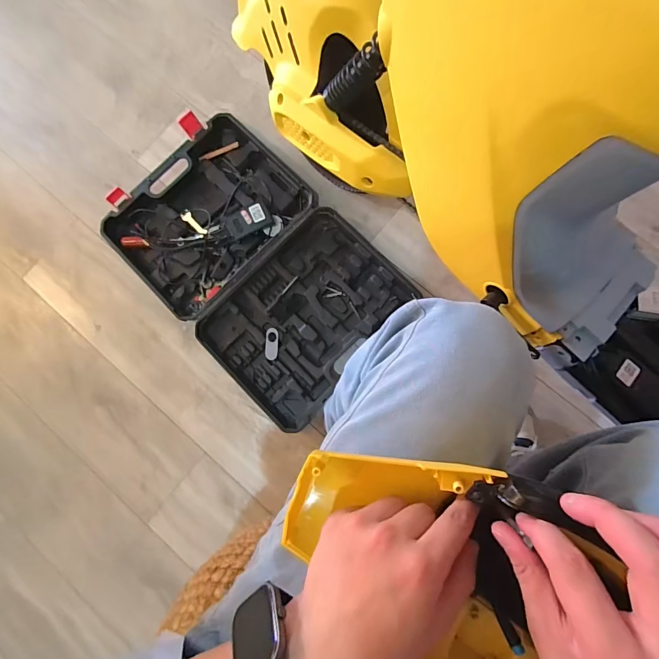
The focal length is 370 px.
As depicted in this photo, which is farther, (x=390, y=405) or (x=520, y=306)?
(x=520, y=306)

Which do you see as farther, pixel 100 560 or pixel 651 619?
pixel 100 560

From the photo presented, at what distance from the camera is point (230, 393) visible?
0.830 meters

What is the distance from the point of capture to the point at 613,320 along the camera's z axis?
549 millimetres

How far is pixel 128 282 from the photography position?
2.811 feet

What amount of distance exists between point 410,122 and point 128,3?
966 mm

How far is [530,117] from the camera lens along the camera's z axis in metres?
0.351

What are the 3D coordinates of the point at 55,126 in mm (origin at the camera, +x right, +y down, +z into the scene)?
(-675, -499, 913)

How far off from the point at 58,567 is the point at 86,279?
0.629 meters

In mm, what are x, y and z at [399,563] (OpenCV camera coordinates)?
(41, 137, 217)

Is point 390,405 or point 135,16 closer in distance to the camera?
point 390,405

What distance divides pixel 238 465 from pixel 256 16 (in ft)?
2.737

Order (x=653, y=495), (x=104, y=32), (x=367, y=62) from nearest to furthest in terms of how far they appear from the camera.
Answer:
(x=653, y=495) → (x=367, y=62) → (x=104, y=32)

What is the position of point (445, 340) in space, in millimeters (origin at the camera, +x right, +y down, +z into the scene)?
(97, 9, 309)

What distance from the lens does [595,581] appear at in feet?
0.617

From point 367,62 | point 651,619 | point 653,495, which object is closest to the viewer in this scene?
point 651,619

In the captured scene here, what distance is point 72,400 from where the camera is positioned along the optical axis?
82.2 cm

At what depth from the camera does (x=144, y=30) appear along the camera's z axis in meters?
0.944

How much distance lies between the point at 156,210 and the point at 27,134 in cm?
39.9

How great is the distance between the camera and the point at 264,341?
816 millimetres

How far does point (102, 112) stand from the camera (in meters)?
0.919

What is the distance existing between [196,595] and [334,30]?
808 mm

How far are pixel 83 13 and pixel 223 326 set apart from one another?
2.969 feet
